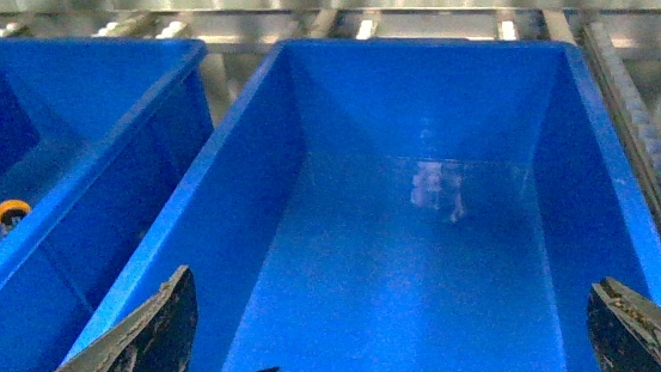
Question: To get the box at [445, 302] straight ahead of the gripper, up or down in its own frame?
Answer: Down.

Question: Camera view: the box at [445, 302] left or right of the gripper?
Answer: Right.

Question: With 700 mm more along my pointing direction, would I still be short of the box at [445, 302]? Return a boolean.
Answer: False

